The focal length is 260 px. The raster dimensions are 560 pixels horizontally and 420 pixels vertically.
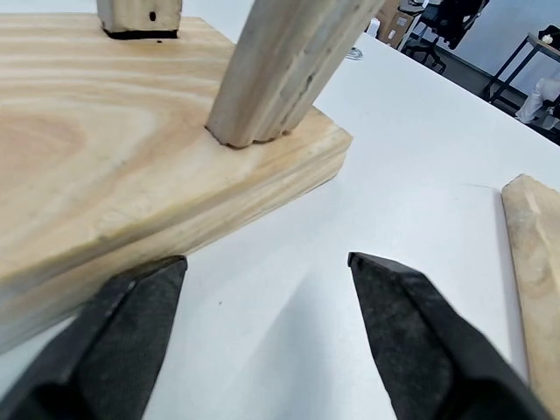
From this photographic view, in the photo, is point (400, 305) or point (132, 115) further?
point (132, 115)

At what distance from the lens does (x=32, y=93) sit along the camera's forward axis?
4.14 inches

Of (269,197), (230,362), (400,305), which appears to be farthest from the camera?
(269,197)

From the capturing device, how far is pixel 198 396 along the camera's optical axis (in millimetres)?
85

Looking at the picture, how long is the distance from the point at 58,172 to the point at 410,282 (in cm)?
10.6

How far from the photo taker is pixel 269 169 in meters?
0.12

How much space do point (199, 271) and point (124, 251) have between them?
34 millimetres

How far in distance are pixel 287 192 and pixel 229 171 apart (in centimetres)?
4.1

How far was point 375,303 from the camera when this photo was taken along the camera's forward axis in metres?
0.08

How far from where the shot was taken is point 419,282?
67 millimetres

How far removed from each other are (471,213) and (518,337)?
0.283 feet

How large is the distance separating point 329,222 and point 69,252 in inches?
4.55

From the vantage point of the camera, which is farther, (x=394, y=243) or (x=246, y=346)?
(x=394, y=243)

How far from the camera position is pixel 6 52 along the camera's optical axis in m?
0.11

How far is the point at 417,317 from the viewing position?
0.201ft

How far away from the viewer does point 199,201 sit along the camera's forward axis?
0.09 metres

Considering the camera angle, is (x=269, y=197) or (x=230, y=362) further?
(x=269, y=197)

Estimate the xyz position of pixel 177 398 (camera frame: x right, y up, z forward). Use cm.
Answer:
(-3.1, -5.2, 8.3)

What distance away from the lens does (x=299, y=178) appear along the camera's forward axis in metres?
0.14

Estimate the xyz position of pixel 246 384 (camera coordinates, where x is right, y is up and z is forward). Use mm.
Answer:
(-10, -52, 91)

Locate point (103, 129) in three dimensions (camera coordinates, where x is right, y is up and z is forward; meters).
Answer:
(-0.067, 0.040, 0.103)

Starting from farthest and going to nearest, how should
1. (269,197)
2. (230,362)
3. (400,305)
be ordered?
(269,197) > (230,362) > (400,305)

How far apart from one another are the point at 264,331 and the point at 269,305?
10 mm
